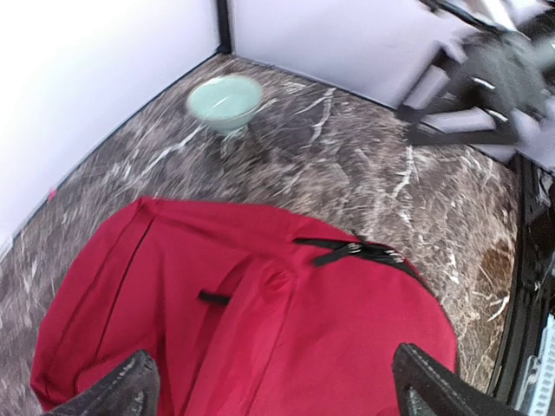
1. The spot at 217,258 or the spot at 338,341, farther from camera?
The spot at 217,258.
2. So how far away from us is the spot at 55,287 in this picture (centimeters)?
33.1 centimeters.
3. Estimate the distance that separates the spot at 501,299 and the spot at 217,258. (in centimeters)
38.3 centimeters.
